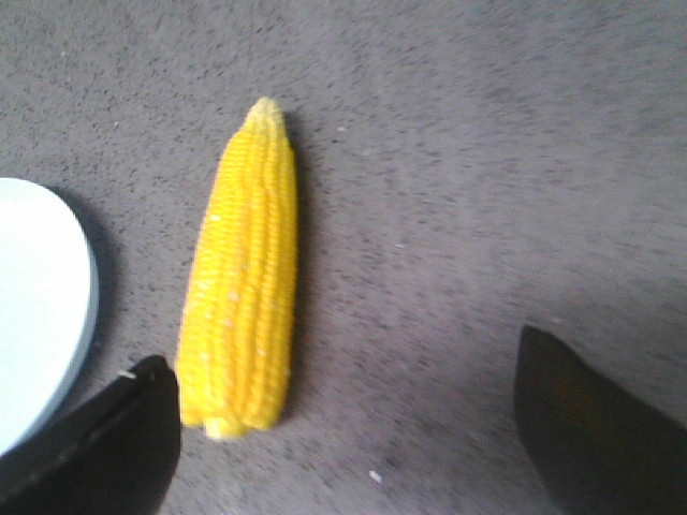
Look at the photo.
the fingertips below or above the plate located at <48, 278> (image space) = Below.
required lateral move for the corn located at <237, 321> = Left.
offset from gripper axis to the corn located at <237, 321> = 4.9 centimetres left; 4.4 centimetres down.
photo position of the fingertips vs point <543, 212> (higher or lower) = Lower.
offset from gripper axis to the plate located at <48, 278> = 18.0 centimetres left; 6.0 centimetres down.
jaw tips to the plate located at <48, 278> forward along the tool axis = 19.4 centimetres.
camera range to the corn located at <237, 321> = 23.6 centimetres.
